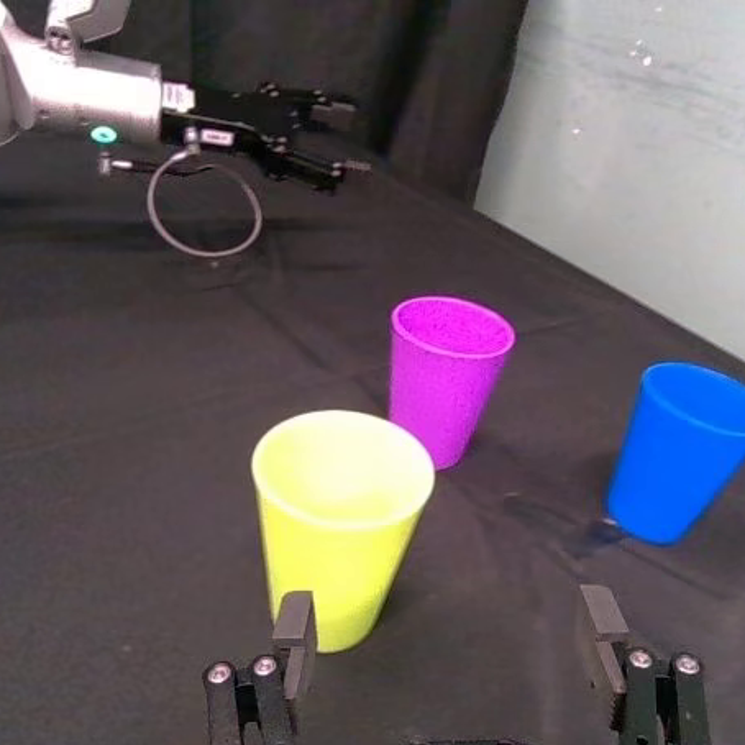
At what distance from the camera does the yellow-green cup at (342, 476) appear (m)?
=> ~0.260 metres.
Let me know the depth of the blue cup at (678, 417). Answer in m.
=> ~0.298 metres.
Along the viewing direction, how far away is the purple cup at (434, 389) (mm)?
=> ~324 millimetres.
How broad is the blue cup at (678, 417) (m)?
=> ~0.055 metres.
